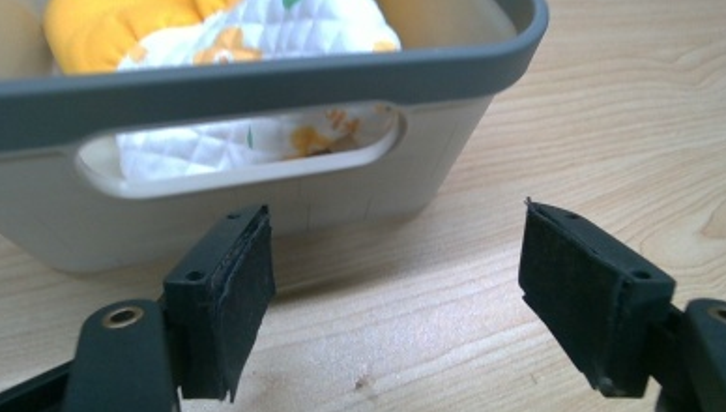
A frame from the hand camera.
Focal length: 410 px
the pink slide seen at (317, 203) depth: Not in view
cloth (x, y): (268, 27)
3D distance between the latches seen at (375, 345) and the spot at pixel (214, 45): Not visible
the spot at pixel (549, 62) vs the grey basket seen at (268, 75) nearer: The grey basket seen at (268, 75)
